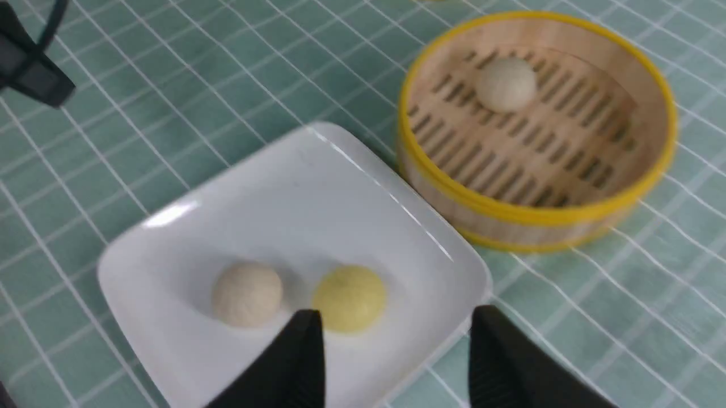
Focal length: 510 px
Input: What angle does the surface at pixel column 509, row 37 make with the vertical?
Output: 13 deg.
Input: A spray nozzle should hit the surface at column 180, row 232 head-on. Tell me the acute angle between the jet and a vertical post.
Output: 21 deg.
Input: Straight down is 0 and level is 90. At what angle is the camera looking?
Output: 31 deg.
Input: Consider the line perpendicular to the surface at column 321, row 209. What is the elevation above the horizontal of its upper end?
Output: 87 deg.
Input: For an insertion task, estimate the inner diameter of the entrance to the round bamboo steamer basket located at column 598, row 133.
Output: 21.1 cm.
